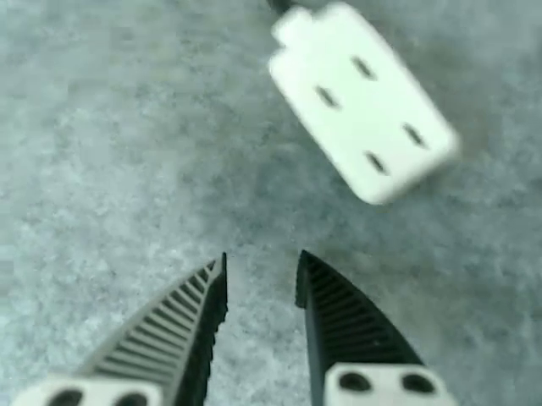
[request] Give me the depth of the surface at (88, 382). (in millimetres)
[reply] 72 millimetres
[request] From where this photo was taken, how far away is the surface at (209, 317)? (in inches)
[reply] 4.0 inches
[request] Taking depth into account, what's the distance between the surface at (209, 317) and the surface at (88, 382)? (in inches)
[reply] 1.4 inches
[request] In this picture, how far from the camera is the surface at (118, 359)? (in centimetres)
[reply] 8.3 centimetres
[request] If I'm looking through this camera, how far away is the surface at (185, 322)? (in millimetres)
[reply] 94 millimetres
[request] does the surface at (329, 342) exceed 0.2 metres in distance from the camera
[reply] Nope
